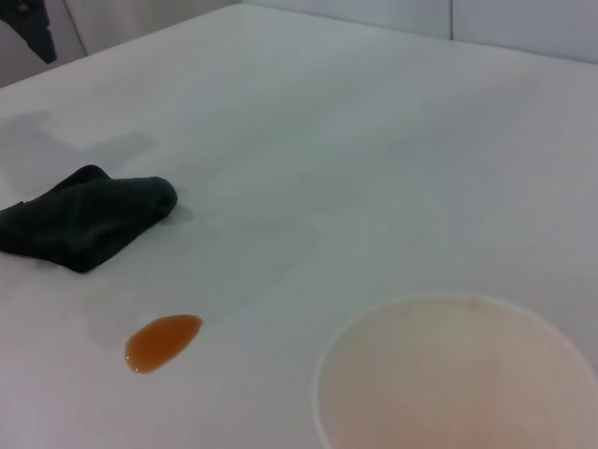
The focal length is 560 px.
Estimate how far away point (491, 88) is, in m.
0.484
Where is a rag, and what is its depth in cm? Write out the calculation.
Location: (84, 218)
Edge pixels: (18, 255), (162, 178)
Size in the image = sqrt((162 - 18)^2 + (255 - 178)^2) = 163 px
Actual size: about 10.6 cm
Depth = focal length * actual size / size in the image = 560 * 10.6 / 163 = 36.4 cm
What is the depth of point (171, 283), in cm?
33.3
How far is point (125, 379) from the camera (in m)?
0.277
